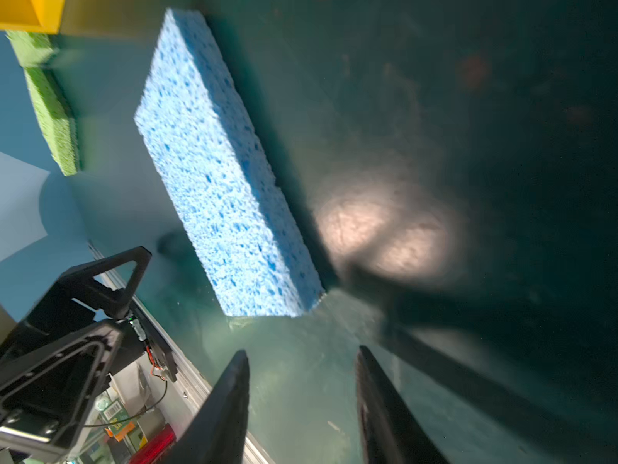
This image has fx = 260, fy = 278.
[request] Which of the two, pixel <178, 354> or pixel <452, 210>, is further from the camera?
[reply] pixel <178, 354>
[request] So how much further back is pixel <30, 331> than pixel <231, 309>, then? Give it in centimeters.
[reply] 4.6
[request] Compared with pixel <267, 299>, is pixel <47, 80> farther from the camera? True or false?
[reply] true
[request] What distance separates pixel <429, 222> from the camera? Give it in centimeters.
[reply] 7.6
[request] how far between pixel <452, 210> and pixel <429, 222>
Give it in centimeters.
[reply] 0.7
[request] Pixel <231, 309> is how far from pixel <47, 80>? Give it in centimeters.
[reply] 35.0
